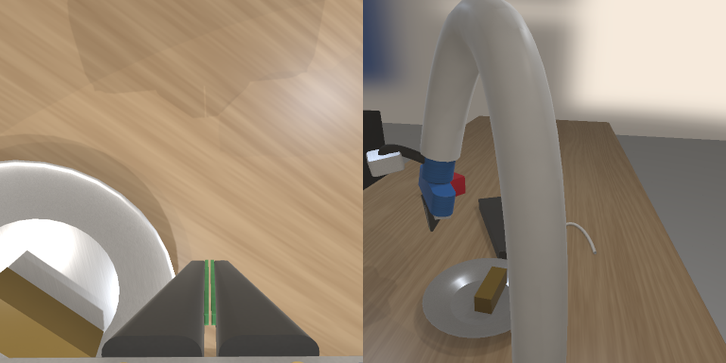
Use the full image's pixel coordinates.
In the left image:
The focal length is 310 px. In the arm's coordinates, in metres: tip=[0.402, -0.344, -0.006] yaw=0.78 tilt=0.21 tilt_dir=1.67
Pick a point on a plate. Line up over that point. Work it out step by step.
Plate: at (60, 242)
Spot straight below the gripper: (190, 209)
Gap right in the picture ≈ -0.083 m
Gap up in the picture ≈ -0.017 m
Picture right, in the arm's axes = (cos(yaw), sin(yaw)) = (cos(0.78), sin(0.78)) = (0.711, 0.703)
Picture up, in the arm's axes = (-sin(yaw), cos(yaw)) = (-0.703, 0.711)
Move = gap right * picture right + gap up * picture up = -0.083 * (0.711, 0.703) + (-0.017) * (-0.703, 0.711) = (-0.047, -0.070) m
New position = tip + move = (0.402, -0.344) + (-0.047, -0.070) = (0.355, -0.414) m
Distance to move = sqrt((-0.047)^2 + (-0.070)^2) = 0.084 m
Lined up already (within 0.02 m)? 0.084 >= 0.02, so no
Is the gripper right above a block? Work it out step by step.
Block: at (28, 321)
Spot straight below the gripper: (190, 209)
Gap right in the picture ≈ -0.093 m
Gap up in the picture ≈ -0.051 m
Picture right, in the arm's axes = (cos(yaw), sin(yaw)) = (cos(0.78), sin(0.78)) = (0.711, 0.703)
Picture up, in the arm's axes = (-sin(yaw), cos(yaw)) = (-0.703, 0.711)
Move = gap right * picture right + gap up * picture up = -0.093 * (0.711, 0.703) + (-0.051) * (-0.703, 0.711) = (-0.030, -0.102) m
New position = tip + move = (0.402, -0.344) + (-0.030, -0.102) = (0.372, -0.446) m
Distance to move = sqrt((-0.030)^2 + (-0.102)^2) = 0.106 m
Lined up (within 0.02 m)? 0.106 >= 0.02, so no
